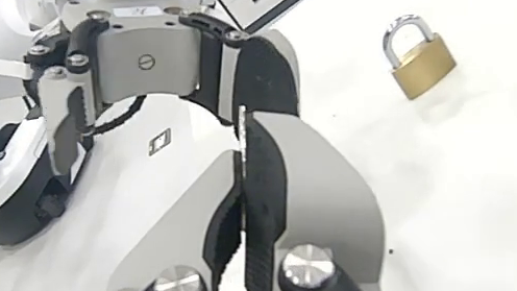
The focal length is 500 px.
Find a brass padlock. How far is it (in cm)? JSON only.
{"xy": [428, 61], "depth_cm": 36.7}
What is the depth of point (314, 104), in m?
0.467
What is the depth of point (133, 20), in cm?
24.5
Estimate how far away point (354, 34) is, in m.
0.495
